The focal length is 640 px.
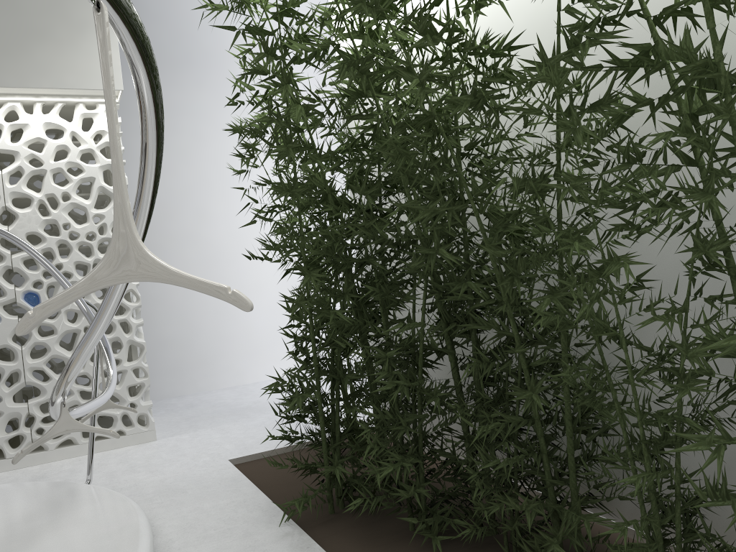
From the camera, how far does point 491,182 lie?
276 cm

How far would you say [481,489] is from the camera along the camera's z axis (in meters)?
2.92

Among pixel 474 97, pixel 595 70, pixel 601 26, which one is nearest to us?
pixel 595 70

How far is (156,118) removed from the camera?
5.15 ft

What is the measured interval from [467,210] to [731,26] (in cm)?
184

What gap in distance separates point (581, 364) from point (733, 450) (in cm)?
66

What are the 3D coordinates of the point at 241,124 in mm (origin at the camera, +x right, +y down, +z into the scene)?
(-914, -1089, 4590)

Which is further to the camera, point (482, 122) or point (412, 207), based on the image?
point (412, 207)

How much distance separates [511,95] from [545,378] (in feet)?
5.50

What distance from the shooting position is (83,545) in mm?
3172

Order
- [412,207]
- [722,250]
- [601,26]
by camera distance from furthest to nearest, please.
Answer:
1. [412,207]
2. [601,26]
3. [722,250]

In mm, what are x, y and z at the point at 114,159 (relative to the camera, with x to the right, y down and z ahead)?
(-438, -201, 1102)

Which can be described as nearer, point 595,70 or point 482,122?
point 595,70

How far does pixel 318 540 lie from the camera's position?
340 centimetres

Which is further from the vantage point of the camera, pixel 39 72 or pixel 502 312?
pixel 39 72

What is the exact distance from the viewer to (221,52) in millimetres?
8558

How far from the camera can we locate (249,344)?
858 cm

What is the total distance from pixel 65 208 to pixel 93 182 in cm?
34

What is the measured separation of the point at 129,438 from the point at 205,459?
1.12m

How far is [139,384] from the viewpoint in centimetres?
594

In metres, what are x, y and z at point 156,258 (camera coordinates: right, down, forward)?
(-0.37, -0.03, 1.11)

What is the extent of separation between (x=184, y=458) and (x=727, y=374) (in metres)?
4.05

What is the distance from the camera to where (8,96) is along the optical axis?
5.40m
